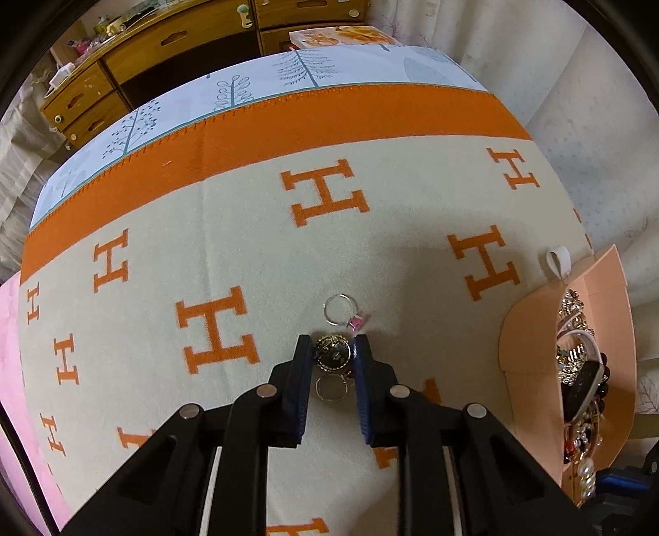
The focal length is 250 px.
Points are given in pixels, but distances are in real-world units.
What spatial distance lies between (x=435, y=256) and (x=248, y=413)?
0.129 meters

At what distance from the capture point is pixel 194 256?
0.468 feet

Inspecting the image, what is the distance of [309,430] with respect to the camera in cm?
11.8

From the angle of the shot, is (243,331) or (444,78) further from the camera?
(444,78)

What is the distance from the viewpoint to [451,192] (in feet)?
0.508

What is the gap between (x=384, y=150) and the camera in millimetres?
163

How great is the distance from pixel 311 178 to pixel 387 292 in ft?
0.286

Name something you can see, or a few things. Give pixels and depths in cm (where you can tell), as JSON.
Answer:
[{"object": "blanket", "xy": [255, 247], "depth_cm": 14.4}, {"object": "pink-stoned silver ring", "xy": [344, 312]}, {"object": "rings", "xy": [335, 358]}]

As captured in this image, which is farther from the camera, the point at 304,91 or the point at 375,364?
the point at 304,91

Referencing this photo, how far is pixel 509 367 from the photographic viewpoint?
0.115 meters

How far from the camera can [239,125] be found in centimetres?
17.2

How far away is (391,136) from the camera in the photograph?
0.168 meters

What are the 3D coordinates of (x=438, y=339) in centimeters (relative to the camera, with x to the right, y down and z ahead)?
(6.2, 3.3, 13.0)

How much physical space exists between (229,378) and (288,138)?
0.167 metres

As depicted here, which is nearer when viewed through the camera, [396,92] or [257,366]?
[257,366]

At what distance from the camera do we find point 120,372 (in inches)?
4.81

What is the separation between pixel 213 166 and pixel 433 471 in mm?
207

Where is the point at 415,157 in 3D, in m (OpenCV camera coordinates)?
(0.064, -0.089, 0.162)
